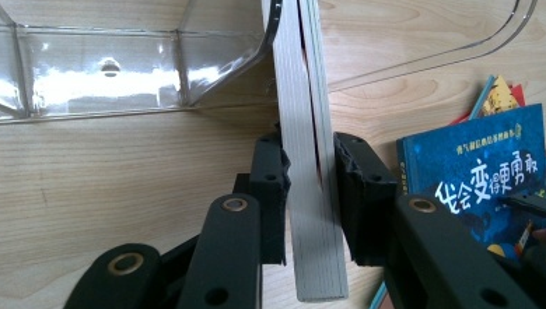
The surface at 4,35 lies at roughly 6 inches from the camera.
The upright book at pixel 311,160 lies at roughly 4 inches from the camera.
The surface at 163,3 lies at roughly 7 inches from the camera.
